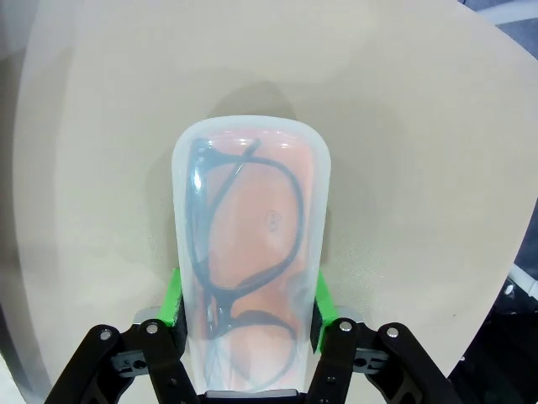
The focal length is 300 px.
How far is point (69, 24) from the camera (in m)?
0.107
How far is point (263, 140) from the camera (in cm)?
10.4
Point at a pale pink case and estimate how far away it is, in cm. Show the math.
Pixel: (249, 245)
Endpoints: (179, 254), (320, 254)
Apparent size = 320 - 179 = 141 px
Physical size ≈ 5.5 cm
Distance = focal length × physical size / apparent size = 300 × 5.5 / 141 = 11.7 cm
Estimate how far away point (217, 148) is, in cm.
10.4
